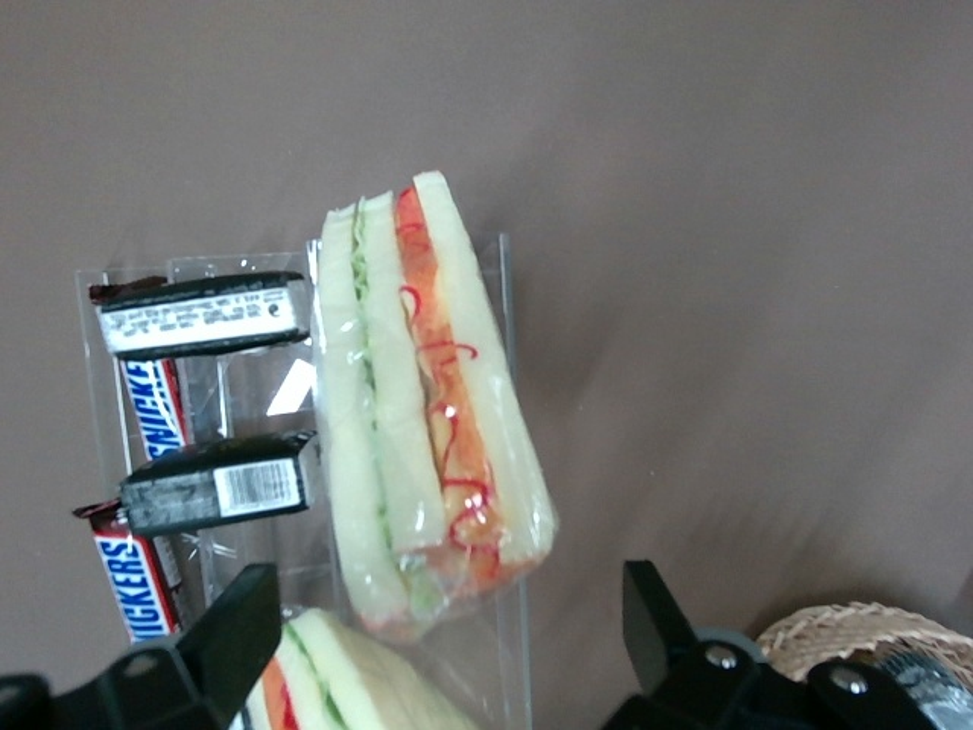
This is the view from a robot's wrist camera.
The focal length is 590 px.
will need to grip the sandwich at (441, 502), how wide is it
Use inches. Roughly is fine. Something like 2 inches.
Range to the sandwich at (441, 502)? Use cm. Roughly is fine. About 15 centimetres.
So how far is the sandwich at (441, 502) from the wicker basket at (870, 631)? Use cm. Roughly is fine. Around 34 centimetres, point to point.
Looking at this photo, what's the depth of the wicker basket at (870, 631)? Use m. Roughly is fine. Approximately 0.35 metres.
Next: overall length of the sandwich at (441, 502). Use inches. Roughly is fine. 6 inches end to end.
